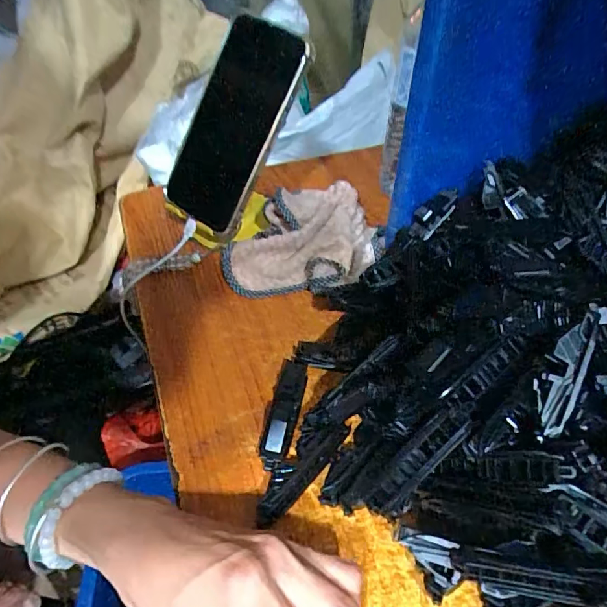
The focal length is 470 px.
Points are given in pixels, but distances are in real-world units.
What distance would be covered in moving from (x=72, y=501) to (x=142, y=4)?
84.6cm

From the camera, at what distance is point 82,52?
2.291 ft

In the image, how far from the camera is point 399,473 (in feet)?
0.890

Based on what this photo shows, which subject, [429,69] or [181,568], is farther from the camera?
[429,69]

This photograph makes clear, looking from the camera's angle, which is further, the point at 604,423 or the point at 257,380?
the point at 257,380

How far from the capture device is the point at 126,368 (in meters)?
0.701

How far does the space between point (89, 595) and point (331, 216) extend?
0.451 metres

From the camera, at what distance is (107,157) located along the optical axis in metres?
0.862

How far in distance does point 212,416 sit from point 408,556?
15.2cm

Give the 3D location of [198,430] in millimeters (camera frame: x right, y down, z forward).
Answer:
(-71, 87, 322)

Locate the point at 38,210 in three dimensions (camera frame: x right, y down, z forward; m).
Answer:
(-0.466, -0.164, 0.831)

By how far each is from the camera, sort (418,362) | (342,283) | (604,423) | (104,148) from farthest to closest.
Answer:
(104,148) → (342,283) → (418,362) → (604,423)

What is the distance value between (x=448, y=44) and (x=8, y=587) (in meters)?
0.579

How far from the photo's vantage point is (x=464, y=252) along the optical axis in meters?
0.349

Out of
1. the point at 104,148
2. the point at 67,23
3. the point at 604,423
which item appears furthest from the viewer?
the point at 104,148

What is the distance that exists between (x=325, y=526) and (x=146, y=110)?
78.6 cm

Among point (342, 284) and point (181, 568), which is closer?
point (181, 568)

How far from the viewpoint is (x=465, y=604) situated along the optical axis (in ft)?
0.839

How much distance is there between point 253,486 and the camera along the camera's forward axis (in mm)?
296

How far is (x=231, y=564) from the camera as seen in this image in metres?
0.209

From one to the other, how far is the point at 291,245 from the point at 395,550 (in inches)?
9.38

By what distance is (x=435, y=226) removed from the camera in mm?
367

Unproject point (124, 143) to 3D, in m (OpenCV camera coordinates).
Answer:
(-0.334, -0.298, 0.880)
